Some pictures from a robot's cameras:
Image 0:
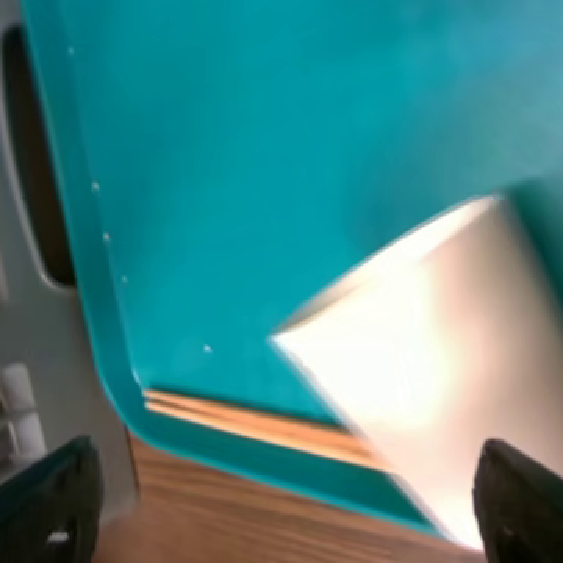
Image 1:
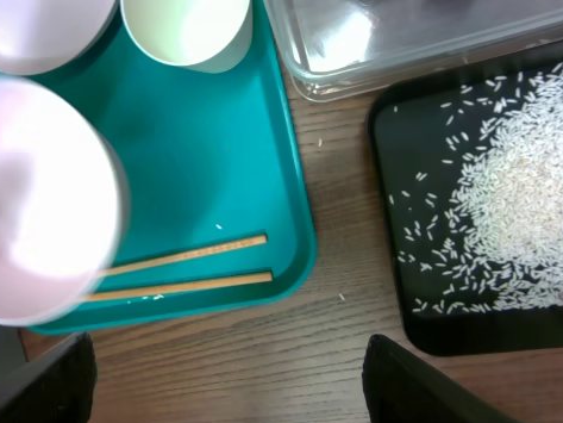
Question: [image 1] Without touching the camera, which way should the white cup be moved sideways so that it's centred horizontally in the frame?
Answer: Right.

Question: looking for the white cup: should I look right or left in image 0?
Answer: Right.

